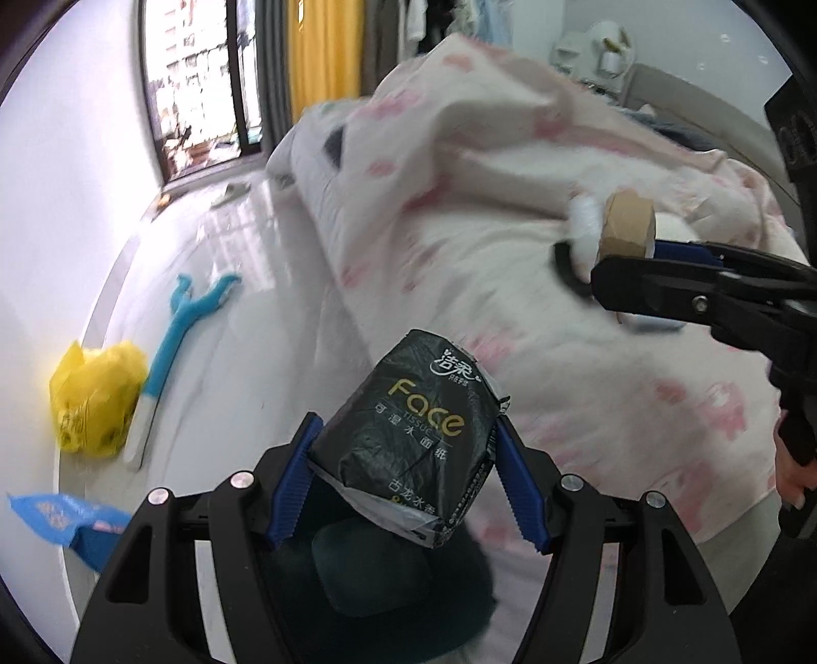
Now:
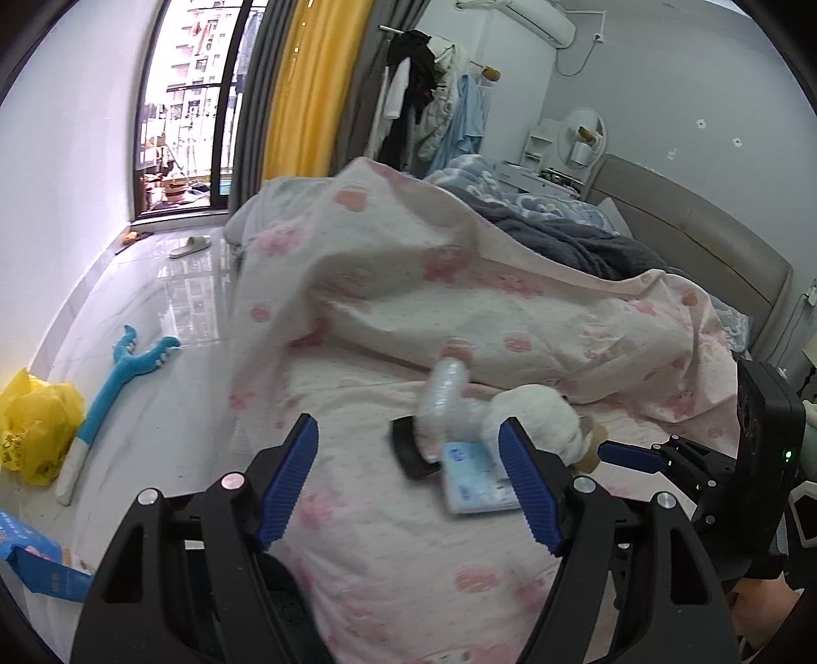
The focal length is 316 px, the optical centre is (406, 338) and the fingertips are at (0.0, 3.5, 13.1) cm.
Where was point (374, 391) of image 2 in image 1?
[515, 230]
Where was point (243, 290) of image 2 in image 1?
[352, 156]
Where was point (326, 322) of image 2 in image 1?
[447, 178]
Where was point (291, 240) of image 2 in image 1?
[403, 99]
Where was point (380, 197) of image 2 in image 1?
[483, 64]
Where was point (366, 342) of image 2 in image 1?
[491, 192]
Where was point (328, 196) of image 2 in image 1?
[431, 64]
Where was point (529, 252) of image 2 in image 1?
[620, 116]
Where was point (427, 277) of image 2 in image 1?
[535, 135]
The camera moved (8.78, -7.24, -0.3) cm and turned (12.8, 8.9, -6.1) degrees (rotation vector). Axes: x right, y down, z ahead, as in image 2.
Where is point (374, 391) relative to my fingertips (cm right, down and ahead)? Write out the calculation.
Match in image 1: (515, 230)
Lens distortion: too large to triangulate
Depth by eye ≈ 27.2 cm
Right of the camera = (x − centre x) × depth ÷ focal length = (374 − 406) × 27.2 ÷ 316 = -2.8 cm
Down from the camera = (y − centre y) × depth ÷ focal length = (391 − 338) × 27.2 ÷ 316 = 4.6 cm
Offset = (right, down, depth) − fingertips = (-2.8, 4.6, 27.2) − (0.0, 3.5, 13.1) = (-2.8, 1.1, 14.1) cm
Between the fingers? no
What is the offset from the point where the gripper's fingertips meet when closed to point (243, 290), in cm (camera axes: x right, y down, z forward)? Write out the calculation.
Match in image 1: (352, 156)
Lens distortion: too large to triangulate
Depth by eye ≈ 29.2 cm
Right of the camera ≈ -16.9 cm
Down from the camera ≈ -4.9 cm
Offset = (right, down, depth) − fingertips = (-16.9, -4.9, 29.2) − (0.0, 3.5, 13.1) = (-16.9, -8.4, 16.1) cm
Between the fingers? no
